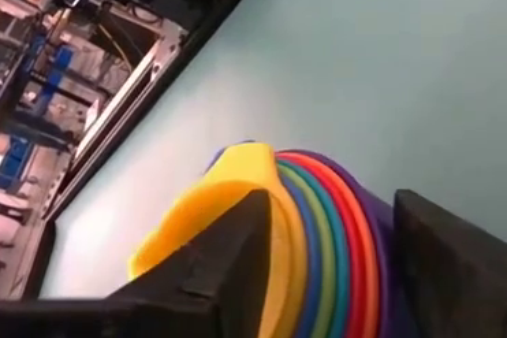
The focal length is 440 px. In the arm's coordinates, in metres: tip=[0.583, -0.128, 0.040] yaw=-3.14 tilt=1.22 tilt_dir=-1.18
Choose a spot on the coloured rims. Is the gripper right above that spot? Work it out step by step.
Coloured rims: at (323, 257)
Where the gripper would land: (334, 208)
Gap right in the image ≈ 0.002 m
Gap up in the image ≈ -0.016 m
Image right, in the arm's axes = (cos(yaw), sin(yaw)) = (cos(-3.14), sin(-3.14)) = (-1.000, -0.002)
Image up, in the arm's axes = (-sin(yaw), cos(yaw)) = (0.002, -1.000)
Move = gap right × image right + gap up × image up = 0.002 × (-1.000, -0.002) + (-0.016) × (0.002, -1.000) = (-0.002, 0.016) m
New position = tip + move = (0.583, -0.128) + (-0.002, 0.016) = (0.581, -0.112) m
Distance to move = √((-0.002)² + 0.016²) = 0.016 m
Lined up (within 0.02 m)? 0.016 < 0.02, so yes
